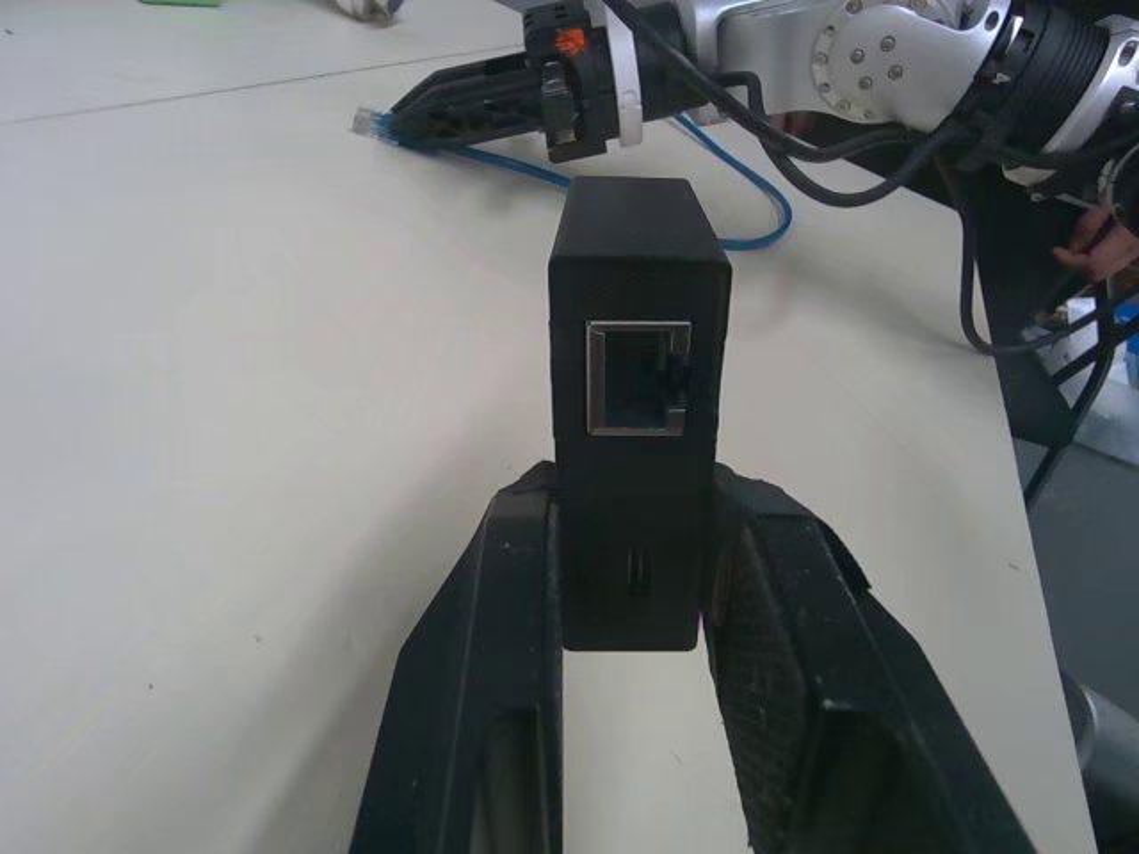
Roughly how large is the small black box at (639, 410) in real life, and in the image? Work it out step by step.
Real size ≈ 7.0 cm
Edges: (639, 178), (639, 648)
Apparent size = 648 − 178 = 470 px
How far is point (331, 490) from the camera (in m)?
0.183
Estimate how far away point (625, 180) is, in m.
0.111
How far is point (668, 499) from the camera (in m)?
0.085
